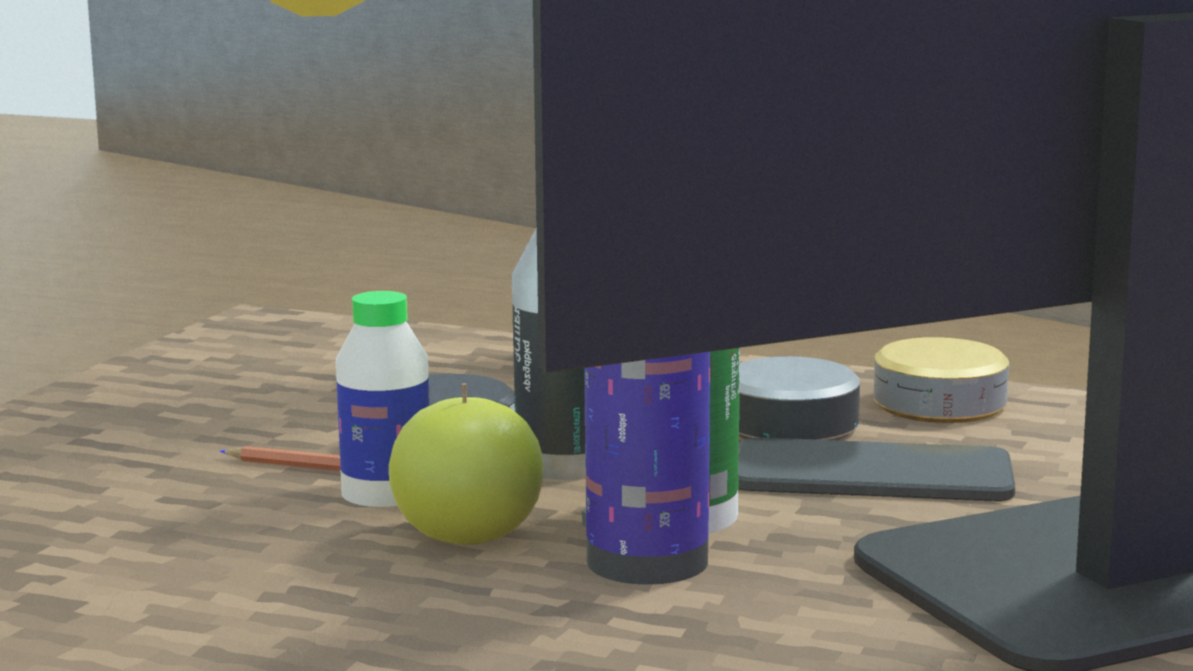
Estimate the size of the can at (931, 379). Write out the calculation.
Actual span ≈ 8.3 cm
Edge pixels: (874, 377), (1007, 382)
Span in the image = √((1007 − 874)² + (382 − 377)²) = 133 px
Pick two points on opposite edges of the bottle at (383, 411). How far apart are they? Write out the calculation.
Actual span ≈ 11.9 cm
Edge pixels: (379, 291), (387, 505)
Span in the image = √((387 − 379)² + (505 − 291)²) = 214 px
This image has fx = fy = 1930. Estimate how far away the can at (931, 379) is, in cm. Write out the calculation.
Distance from the camera = focal length × actual span / span in the image = 1930 × 8.3 / 133 = 120.4 cm
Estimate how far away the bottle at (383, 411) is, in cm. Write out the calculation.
Distance from the camera = focal length × actual span / span in the image = 1930 × 11.9 / 214 = 107.3 cm
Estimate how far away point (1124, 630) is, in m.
0.878
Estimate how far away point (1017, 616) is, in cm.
89.4
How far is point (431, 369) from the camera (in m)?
1.341
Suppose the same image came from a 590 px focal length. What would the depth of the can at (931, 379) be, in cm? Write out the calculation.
Distance from the camera = focal length × actual span / span in the image = 590 × 8.3 / 133 = 36.8 cm
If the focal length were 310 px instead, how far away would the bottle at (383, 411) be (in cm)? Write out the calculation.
Distance from the camera = focal length × actual span / span in the image = 310 × 11.9 / 214 = 17.2 cm
